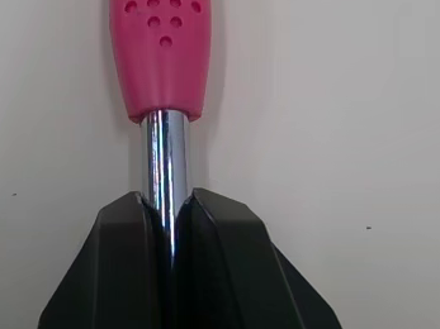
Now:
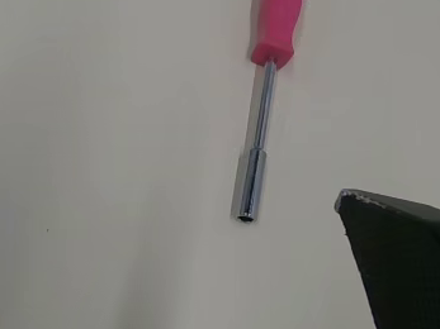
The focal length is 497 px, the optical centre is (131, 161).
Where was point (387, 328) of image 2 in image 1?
on the gripper
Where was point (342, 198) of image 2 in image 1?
on the gripper
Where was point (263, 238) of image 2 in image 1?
out of view
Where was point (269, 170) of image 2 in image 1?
out of view
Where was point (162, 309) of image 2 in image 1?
out of view
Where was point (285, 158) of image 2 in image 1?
out of view
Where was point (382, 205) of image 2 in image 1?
on the gripper
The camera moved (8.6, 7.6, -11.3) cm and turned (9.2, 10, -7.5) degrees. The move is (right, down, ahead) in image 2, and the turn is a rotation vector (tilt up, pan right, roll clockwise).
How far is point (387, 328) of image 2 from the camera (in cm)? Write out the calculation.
In image 1: it moves with the camera, so can't triangulate
Estimated depth ≈ 8.3 cm
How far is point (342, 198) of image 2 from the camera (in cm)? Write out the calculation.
In image 1: it moves with the camera, so can't triangulate
Estimated depth ≈ 9.9 cm
